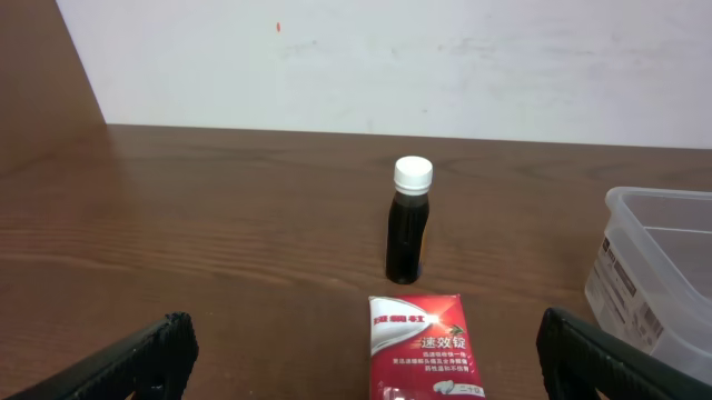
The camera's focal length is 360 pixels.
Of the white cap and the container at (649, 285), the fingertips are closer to the white cap.
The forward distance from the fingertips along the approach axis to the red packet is 8.6cm.
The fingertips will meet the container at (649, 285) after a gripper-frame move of 18.6cm to the right, 7.7cm down and 11.1cm forward.
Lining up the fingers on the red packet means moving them 4.1cm to the right and 11.9cm down.
